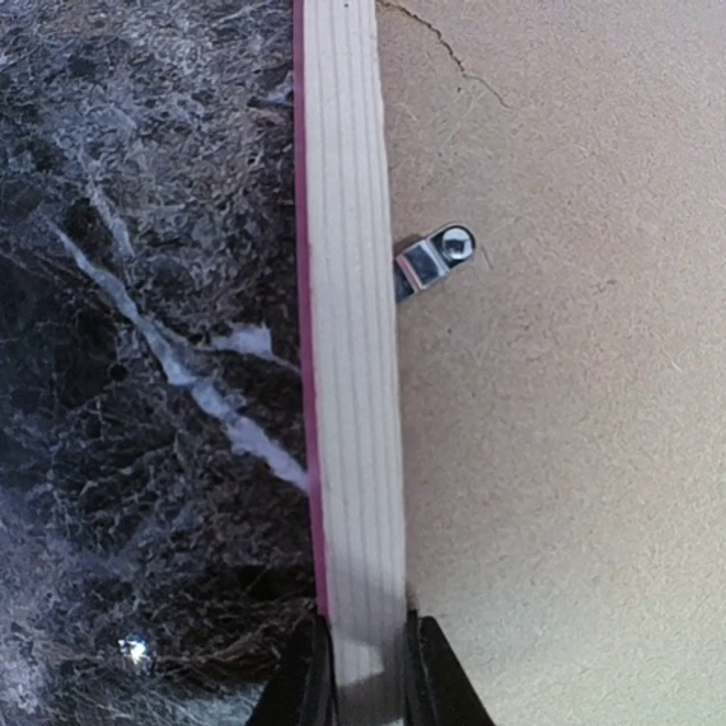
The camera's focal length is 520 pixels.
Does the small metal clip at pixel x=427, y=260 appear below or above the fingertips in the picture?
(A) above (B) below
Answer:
A
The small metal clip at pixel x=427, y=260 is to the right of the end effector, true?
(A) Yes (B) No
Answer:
A
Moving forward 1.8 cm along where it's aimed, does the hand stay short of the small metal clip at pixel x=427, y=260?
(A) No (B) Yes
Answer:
B
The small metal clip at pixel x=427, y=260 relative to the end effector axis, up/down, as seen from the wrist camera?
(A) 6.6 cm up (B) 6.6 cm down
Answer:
A
